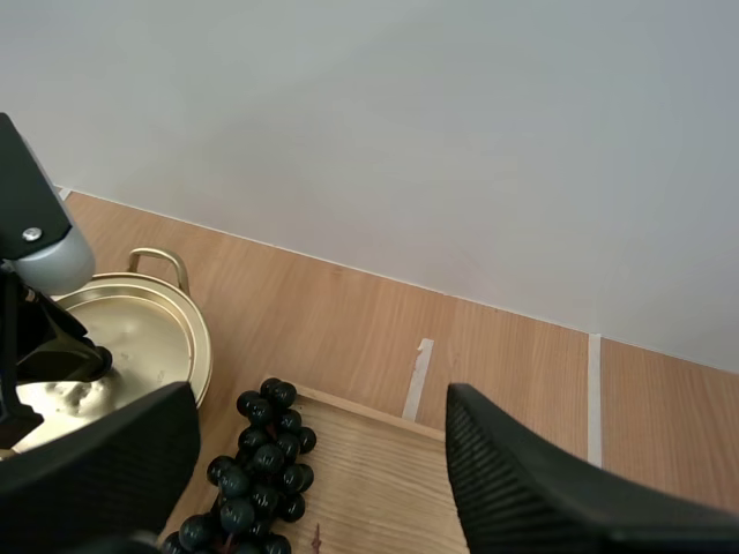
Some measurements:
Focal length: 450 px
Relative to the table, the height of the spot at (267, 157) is 12.8 centimetres.
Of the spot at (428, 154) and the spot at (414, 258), the spot at (414, 258) is lower.
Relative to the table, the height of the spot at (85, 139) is 9.1 centimetres.
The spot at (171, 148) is 10.9 centimetres above the table.
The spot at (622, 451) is 0.0 centimetres above the table.
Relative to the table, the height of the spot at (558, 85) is 24.6 centimetres.
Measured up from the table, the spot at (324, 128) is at 17.3 centimetres.
